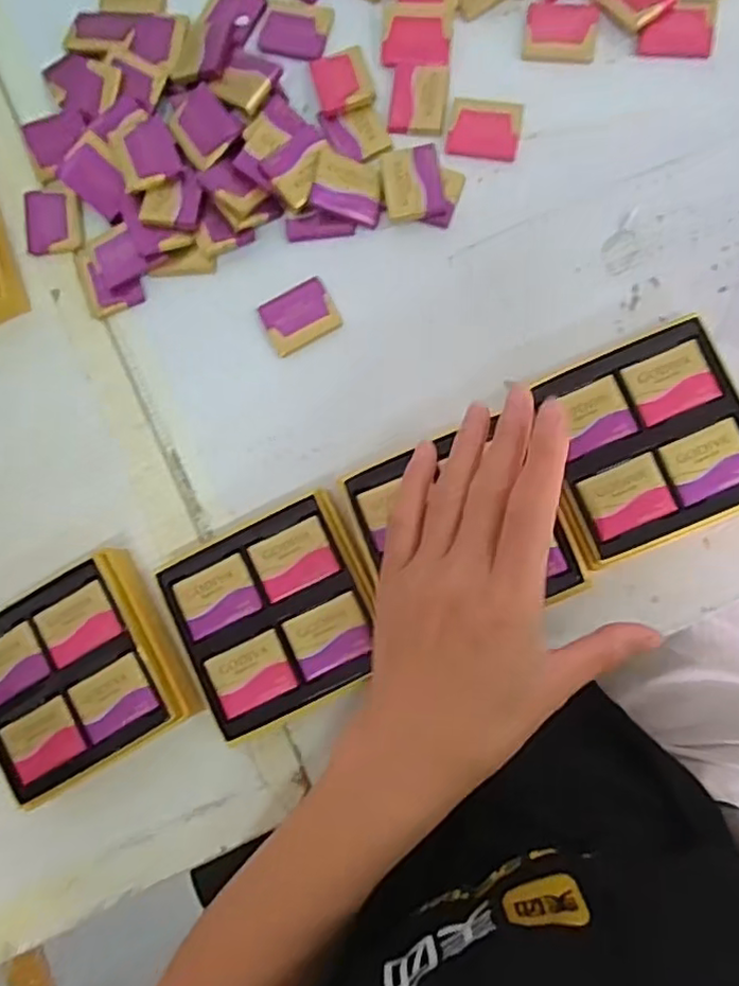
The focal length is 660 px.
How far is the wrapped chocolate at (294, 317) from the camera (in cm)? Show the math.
Edge pixels: (266, 336), (332, 300)
Actual size ≈ 4.2 cm
Size in pixels = √((332 - 266)² + (336 - 300)²) = 75 px
Distance = focal length · actual size / size in pixels = 660 · 4.2 / 75 = 37.0 cm
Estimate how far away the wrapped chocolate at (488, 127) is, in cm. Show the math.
Edge pixels: (448, 127), (520, 135)
Actual size ≈ 4.0 cm
Size in pixels = √((520 - 448)² + (135 - 127)²) = 72 px
Distance = focal length · actual size / size in pixels = 660 · 4.0 / 72 = 36.7 cm
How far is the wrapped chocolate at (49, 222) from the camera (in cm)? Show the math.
Edge pixels: (51, 186), (51, 255)
Actual size ≈ 4.0 cm
Size in pixels = 255 - 186 = 69 px
Distance = focal length · actual size / size in pixels = 660 · 4.0 / 69 = 38.3 cm
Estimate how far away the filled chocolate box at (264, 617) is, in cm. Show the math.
Edge pixels: (185, 658), (366, 573)
Actual size ≈ 10.3 cm
Size in pixels = √((366 - 185)² + (658 - 573)²) = 200 px
Distance = focal length · actual size / size in pixels = 660 · 10.3 / 200 = 34.0 cm
